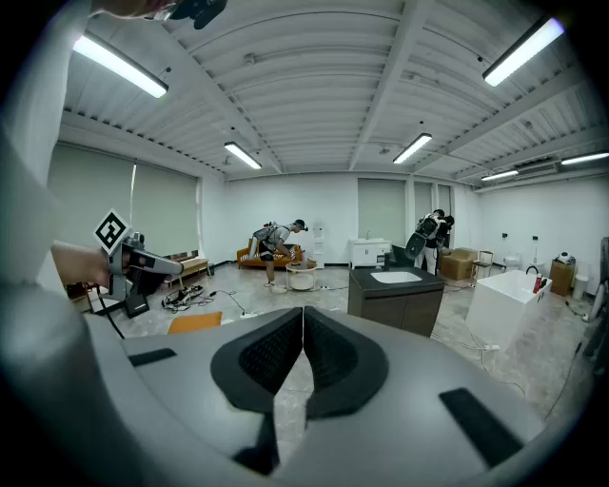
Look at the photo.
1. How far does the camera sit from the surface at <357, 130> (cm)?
214.2 cm or so.
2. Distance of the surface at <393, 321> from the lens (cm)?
Close to 97.1 cm.
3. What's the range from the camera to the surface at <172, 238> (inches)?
I'd say 102.0 in.
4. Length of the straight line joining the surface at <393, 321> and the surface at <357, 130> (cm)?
That's roughly 285.5 cm.
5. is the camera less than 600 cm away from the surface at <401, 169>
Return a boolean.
True
